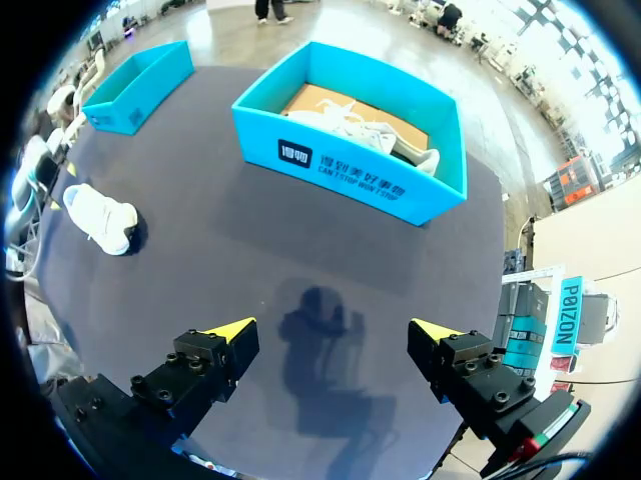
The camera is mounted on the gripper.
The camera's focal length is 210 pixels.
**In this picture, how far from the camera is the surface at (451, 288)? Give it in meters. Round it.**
About 0.39 meters.

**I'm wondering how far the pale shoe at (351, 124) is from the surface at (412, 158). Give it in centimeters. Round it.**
I'd say 13 centimeters.

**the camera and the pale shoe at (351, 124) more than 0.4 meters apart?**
no

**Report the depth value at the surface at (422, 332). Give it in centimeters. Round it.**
Roughly 10 centimeters.

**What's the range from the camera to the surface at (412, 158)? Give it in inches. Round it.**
14 inches.

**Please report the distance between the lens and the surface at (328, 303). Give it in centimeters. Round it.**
Roughly 33 centimeters from the viewpoint.

